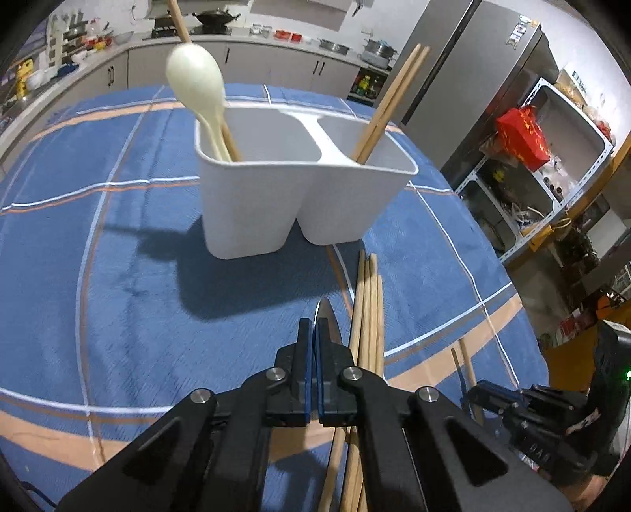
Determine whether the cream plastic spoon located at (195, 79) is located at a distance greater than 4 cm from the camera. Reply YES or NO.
YES
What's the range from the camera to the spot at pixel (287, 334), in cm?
About 16.1 cm.
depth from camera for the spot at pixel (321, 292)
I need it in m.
0.188 m from the camera.
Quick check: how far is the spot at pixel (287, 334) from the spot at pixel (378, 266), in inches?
approx 4.3 in
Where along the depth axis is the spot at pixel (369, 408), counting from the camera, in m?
0.061 m from the camera.
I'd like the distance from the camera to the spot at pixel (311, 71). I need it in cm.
Its depth is about 157.0 cm.
